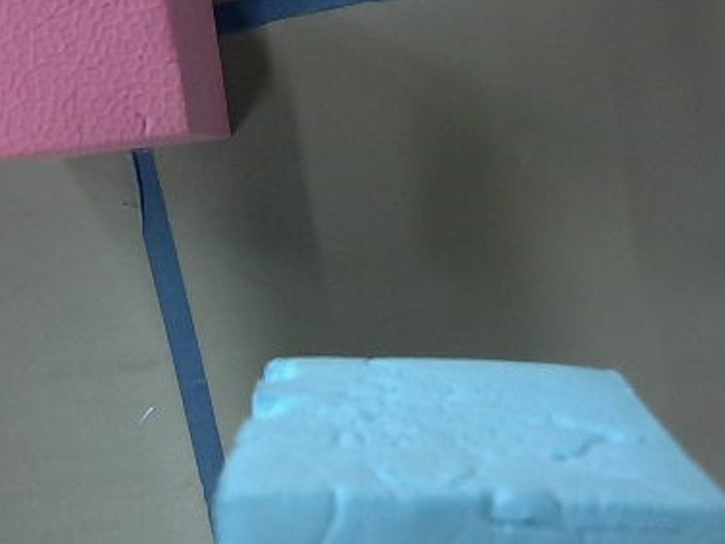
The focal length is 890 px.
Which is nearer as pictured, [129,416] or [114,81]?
[114,81]

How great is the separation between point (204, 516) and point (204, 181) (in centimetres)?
11.8

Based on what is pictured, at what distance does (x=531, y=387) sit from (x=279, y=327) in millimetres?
175

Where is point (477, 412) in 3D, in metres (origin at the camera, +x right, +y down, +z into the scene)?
(0.017, 0.021, 0.131)

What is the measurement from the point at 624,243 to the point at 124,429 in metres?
0.184

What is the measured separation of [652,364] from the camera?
1.002 feet

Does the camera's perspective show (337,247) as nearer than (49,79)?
No

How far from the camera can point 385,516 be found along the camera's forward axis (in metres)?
0.107

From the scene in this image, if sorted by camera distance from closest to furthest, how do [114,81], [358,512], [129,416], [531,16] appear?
[358,512] < [114,81] < [531,16] < [129,416]

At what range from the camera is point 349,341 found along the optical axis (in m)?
0.307

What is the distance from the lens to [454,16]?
29.2 cm

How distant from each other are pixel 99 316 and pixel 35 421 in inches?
1.75

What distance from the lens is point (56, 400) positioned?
31.3cm

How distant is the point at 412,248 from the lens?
302mm

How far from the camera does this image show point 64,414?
0.314 meters

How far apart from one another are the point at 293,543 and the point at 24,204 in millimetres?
231

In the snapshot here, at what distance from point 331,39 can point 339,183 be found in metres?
0.048

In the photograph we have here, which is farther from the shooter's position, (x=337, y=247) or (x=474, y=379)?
(x=337, y=247)

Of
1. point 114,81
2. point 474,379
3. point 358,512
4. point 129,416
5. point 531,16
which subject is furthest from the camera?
point 129,416

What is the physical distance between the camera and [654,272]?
0.988 ft

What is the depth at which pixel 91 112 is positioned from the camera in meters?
0.240

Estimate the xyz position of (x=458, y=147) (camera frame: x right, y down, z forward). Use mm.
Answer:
(32, -42, 297)

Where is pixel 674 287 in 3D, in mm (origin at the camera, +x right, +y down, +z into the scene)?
(105, 5, 302)
